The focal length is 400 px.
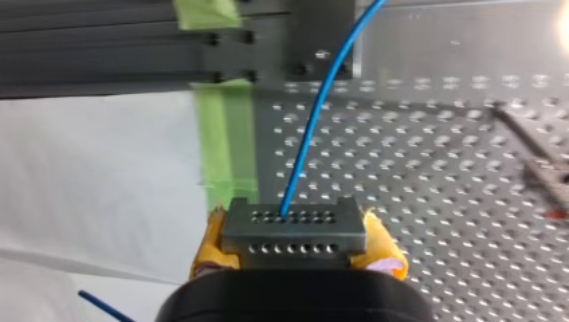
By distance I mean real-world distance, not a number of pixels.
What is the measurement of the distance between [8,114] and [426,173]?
1.296 ft

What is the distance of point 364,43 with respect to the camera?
30.1 centimetres

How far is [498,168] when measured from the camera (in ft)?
1.033

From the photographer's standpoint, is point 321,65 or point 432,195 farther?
point 432,195

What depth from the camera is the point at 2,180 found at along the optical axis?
43.6 cm

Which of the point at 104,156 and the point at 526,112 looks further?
the point at 104,156

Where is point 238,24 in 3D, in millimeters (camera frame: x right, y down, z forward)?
(-37, -115, 315)

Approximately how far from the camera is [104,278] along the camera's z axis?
44.7 cm

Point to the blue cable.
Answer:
(316, 121)

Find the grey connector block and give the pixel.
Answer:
(295, 232)

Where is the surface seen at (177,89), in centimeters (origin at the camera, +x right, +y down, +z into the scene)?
(-9.4, -7.2, 35.2)

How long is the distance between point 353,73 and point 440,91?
0.066 meters

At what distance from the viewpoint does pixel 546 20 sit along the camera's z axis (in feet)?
0.889

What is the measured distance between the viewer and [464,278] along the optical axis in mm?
357

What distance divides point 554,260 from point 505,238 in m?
0.046

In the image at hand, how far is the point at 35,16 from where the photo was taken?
35.6 centimetres

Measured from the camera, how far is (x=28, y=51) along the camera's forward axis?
371 millimetres

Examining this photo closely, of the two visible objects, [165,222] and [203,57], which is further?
[165,222]

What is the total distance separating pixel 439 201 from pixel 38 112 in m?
0.375
